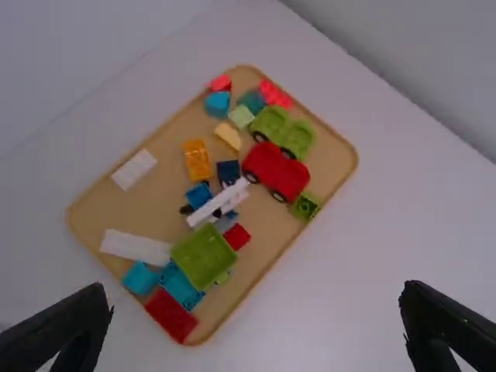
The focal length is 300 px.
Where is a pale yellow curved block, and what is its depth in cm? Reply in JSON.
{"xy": [229, 136], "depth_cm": 44.5}
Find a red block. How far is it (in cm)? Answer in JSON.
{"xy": [171, 314], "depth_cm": 37.3}
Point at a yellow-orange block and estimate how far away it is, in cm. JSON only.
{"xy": [198, 160], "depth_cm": 43.7}
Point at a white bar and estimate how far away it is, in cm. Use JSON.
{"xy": [218, 201], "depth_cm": 40.2}
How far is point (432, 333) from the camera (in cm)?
7.9
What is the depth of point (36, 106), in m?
0.434
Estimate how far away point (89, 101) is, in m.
0.486
